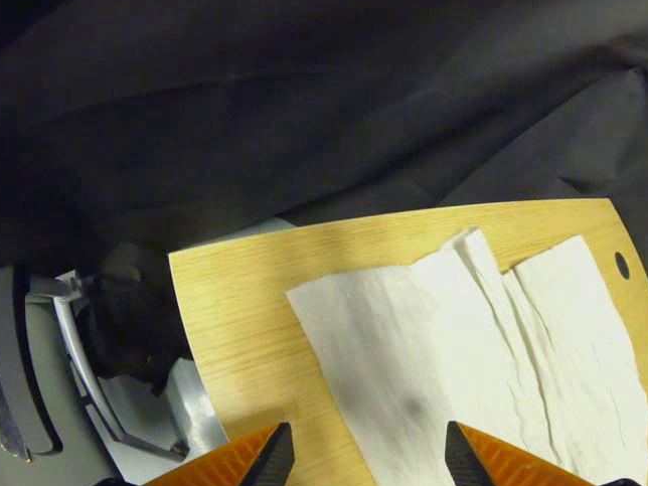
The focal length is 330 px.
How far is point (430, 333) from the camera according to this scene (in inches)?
8.62

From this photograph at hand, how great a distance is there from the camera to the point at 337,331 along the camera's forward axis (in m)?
0.202

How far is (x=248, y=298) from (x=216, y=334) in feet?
0.108

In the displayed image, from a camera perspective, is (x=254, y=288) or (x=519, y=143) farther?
(x=519, y=143)

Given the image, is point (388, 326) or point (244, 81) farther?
point (244, 81)

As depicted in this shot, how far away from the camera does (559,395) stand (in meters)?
0.217

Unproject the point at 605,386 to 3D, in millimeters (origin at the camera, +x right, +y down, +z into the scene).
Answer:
(326, 176, 231)

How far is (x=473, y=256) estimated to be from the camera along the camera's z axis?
257 millimetres

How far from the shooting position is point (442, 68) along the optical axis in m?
0.448

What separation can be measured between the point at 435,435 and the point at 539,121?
2.216 ft

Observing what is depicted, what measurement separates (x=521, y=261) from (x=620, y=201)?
0.469 meters

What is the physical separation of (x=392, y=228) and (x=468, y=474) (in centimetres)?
20.8

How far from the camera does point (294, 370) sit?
0.183 meters

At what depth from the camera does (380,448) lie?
0.168 m

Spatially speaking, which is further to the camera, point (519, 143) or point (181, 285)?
point (519, 143)

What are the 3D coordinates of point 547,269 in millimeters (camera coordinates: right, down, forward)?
(238, 22, 285)

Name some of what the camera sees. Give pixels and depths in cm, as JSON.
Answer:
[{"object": "desk", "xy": [251, 330], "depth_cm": 18.9}, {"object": "trousers", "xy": [432, 371], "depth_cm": 20.5}]

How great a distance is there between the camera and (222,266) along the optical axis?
20.5 cm
